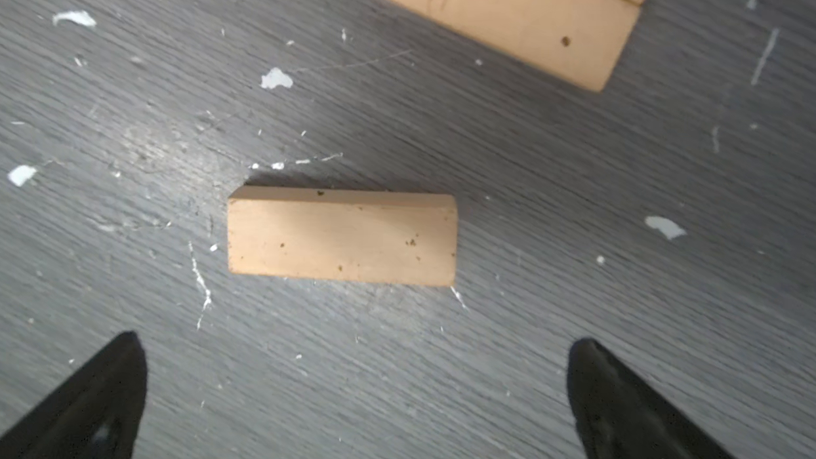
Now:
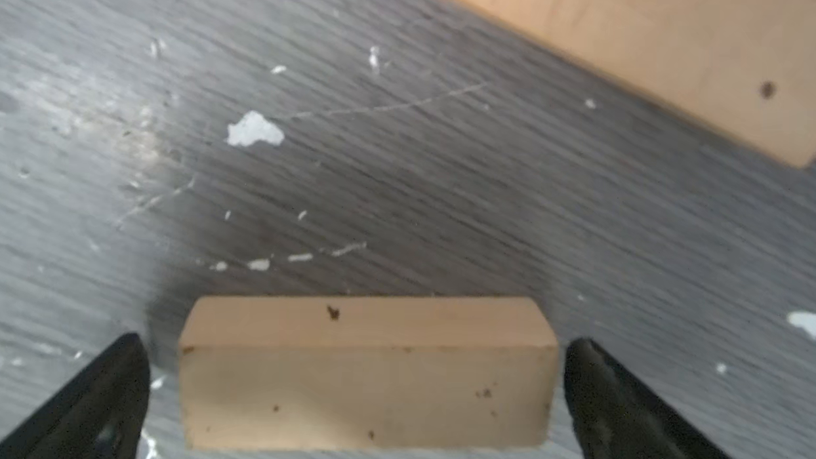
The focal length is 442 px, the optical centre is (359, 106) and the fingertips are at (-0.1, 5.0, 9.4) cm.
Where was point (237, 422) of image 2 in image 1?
[259, 254]
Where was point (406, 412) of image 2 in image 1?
[362, 253]
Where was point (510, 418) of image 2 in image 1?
[428, 262]
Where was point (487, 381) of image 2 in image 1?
[412, 233]
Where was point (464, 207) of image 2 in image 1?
[403, 130]
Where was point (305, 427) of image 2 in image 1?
[299, 260]
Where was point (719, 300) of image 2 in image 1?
[589, 204]
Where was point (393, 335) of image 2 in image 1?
[353, 201]
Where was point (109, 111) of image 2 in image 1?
[198, 68]
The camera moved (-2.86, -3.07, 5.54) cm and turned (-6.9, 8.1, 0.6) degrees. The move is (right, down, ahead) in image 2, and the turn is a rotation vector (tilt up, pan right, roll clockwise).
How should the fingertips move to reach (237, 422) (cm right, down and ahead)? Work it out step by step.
Match in image 1: (259, 254)
Lens distortion: small
Without the rotation = (259, 254) rotated by (6.9, -8.1, -0.6) degrees = (196, 203)
Shift in y = 203 - 422 = -219 px
Pixels from centre = 203 - 106 = 97 px
Depth = (focal length * move down - pixels from centre * move ahead) / shift = (442 * (-3.07) - 97 * 5.54) / (-219) = (-1356.94 - 537.38) / (-219) = -1894.32 / (-219) = 8.6 cm
Right of the camera ≈ -2.4 cm
Down from the camera ≈ 5.7 cm
Offset = (right, down, depth) - fingertips = (-2.4, 5.7, 8.6) - (-0.1, 5.0, 9.4) = (-2.3, 0.7, -0.8) cm
Is that point where the fingertips would close? maybe
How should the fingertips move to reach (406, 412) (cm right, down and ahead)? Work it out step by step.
Match in image 1: (362, 253)
Lens distortion: small
Without the rotation = (362, 253) rotated by (6.9, -8.1, -0.6) degrees = (301, 197)
Shift in y = 197 - 412 = -215 px
Pixels from centre = 197 - 106 = 91 px
Depth = (focal length * move down - pixels from centre * move ahead) / shift = (442 * (-3.07) - 91 * 5.54) / (-215) = (-1356.94 - 504.14) / (-215) = -1861.08 / (-215) = 8.7 cm
Right of the camera ≈ 0.9 cm
Down from the camera ≈ 5.6 cm
Offset = (right, down, depth) - fingertips = (0.9, 5.6, 8.7) - (-0.1, 5.0, 9.4) = (1.0, 0.6, -0.7) cm
Is that point where the fingertips would close? yes
